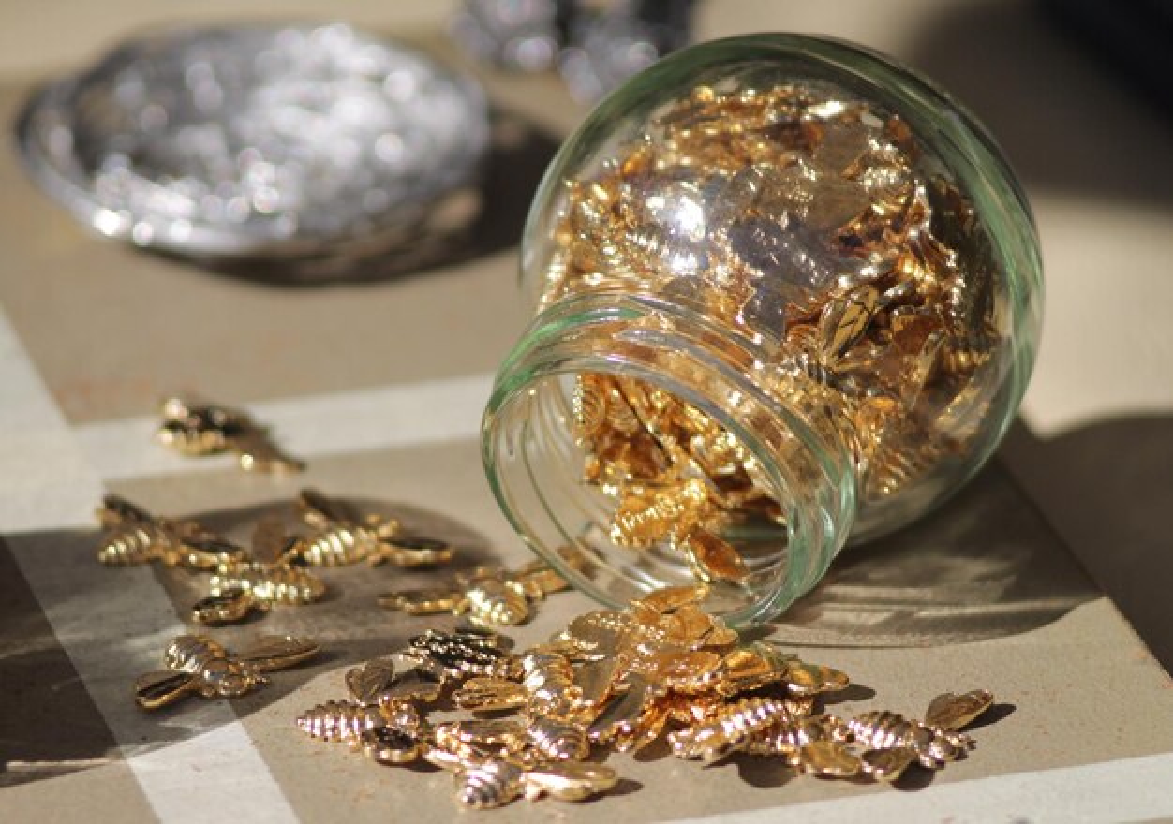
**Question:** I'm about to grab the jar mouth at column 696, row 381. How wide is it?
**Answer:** 1.7in wide.

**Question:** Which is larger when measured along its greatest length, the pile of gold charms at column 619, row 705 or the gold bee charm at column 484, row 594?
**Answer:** That's the pile of gold charms.

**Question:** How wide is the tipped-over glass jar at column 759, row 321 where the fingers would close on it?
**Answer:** Probably around 2.8in.

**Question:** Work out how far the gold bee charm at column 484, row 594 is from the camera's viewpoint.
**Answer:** The depth is 14.2in.

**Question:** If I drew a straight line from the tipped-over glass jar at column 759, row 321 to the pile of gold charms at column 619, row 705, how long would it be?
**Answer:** About 1.8in.

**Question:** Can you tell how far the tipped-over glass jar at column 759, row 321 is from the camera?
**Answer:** Approximately 13.3in.

